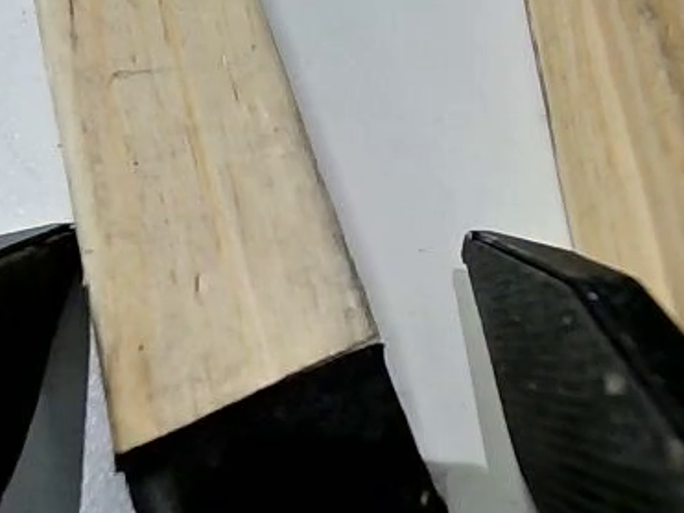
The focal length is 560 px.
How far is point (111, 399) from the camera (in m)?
0.073
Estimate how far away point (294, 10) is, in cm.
12.9
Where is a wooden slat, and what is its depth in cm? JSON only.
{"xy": [218, 266], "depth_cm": 8.1}
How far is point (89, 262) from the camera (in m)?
0.081
